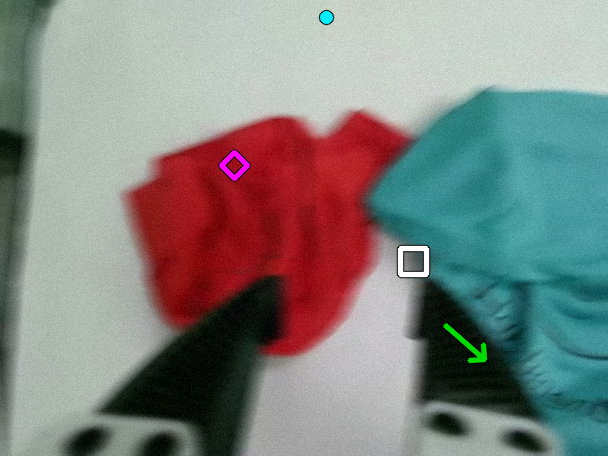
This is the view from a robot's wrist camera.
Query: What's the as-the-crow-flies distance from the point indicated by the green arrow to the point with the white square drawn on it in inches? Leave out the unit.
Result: 8.9
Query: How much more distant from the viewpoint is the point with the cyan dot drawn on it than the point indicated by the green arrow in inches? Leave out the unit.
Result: 10.9
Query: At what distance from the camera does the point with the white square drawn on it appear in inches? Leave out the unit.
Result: 12.3
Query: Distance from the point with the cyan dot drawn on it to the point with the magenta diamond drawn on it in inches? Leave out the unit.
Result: 6.0
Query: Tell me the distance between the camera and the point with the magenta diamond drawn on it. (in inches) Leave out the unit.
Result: 14.0
